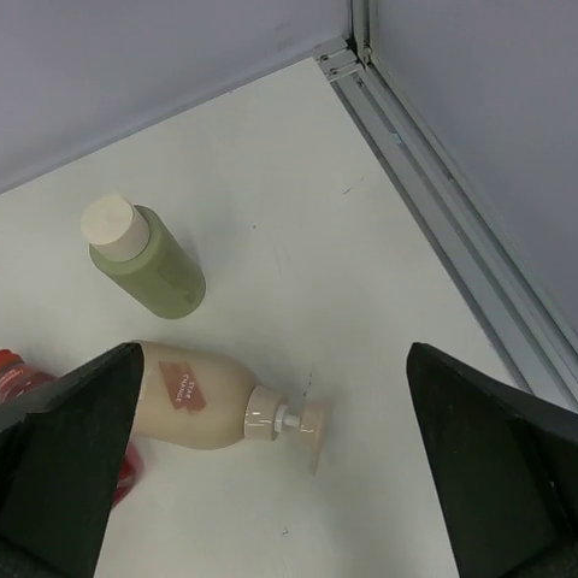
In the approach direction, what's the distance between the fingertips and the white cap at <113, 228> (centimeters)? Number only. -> 20.3
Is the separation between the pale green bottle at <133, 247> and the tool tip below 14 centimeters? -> no
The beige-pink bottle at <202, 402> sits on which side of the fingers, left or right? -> left
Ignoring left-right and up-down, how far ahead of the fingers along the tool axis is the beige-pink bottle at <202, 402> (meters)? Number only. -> 0.109
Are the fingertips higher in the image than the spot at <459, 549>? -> yes
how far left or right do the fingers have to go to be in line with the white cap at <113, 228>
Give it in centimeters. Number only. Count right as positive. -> -12.9
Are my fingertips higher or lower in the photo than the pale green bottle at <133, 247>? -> lower
